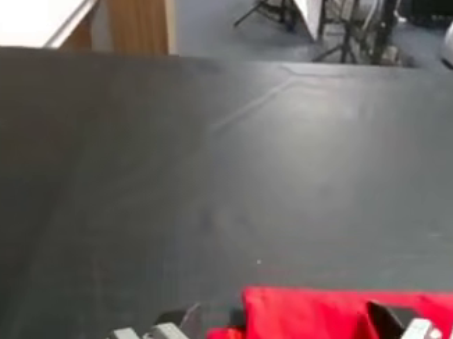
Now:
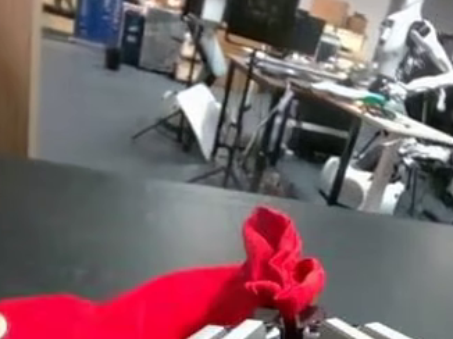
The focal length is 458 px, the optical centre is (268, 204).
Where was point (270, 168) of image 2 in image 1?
[388, 42]
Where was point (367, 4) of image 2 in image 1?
out of view
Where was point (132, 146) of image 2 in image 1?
[236, 34]
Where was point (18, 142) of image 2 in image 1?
[158, 42]
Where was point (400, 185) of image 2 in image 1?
out of view
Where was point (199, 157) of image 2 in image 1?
[307, 37]
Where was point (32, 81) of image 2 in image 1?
out of view
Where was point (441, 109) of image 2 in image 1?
out of view
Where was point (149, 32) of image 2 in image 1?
out of view
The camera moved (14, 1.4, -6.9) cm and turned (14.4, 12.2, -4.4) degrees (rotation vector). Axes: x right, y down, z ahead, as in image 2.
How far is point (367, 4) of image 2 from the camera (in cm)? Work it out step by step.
Match in image 1: out of view, so can't triangulate
Depth by eye: about 695.0 cm
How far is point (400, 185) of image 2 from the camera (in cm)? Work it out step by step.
Match in image 1: out of view, so can't triangulate
Depth by eye: about 318.6 cm
